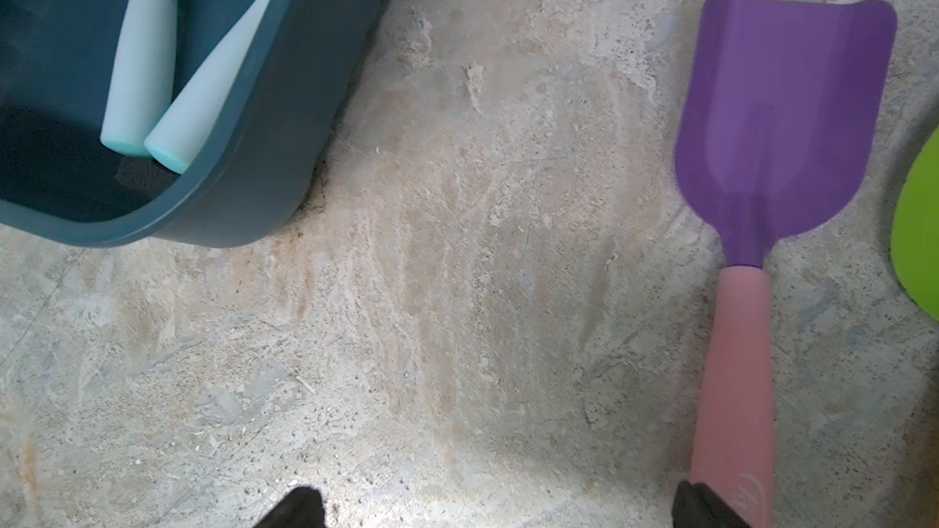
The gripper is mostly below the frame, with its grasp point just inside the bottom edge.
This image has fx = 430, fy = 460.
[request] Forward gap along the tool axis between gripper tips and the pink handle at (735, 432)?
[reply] 0.040 metres
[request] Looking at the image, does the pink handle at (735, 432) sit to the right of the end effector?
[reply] yes
